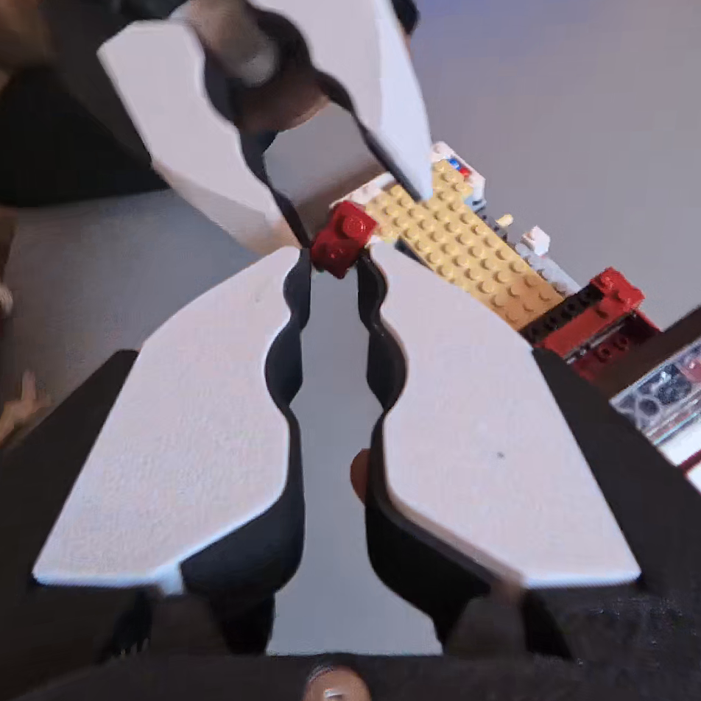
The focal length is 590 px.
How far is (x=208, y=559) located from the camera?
0.223ft

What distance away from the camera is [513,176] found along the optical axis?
0.285 metres

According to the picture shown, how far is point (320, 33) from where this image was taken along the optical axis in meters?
0.147

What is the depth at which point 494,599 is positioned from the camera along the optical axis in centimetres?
6.5

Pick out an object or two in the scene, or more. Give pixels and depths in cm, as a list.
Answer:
- tan plate (472, 249): 24.5 cm
- small dark red brick (342, 238): 13.4 cm

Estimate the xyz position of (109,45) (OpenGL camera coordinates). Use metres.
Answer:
(-0.071, 0.091, -0.164)

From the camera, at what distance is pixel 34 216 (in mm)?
320

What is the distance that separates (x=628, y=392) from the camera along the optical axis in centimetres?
17.5

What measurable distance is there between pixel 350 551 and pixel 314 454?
0.038 metres

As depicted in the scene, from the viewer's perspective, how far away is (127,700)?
53mm

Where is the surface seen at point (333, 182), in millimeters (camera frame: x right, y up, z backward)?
(-10, 90, -301)

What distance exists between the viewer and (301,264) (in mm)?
117
